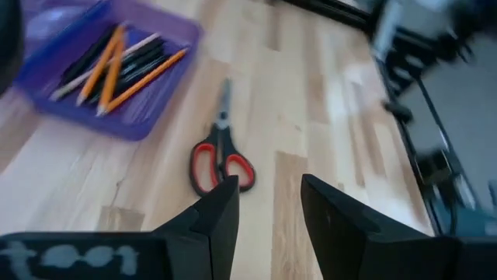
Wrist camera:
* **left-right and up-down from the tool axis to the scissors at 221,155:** Left by 4.4 cm and down by 6.2 cm
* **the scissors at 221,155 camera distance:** 29.9 cm
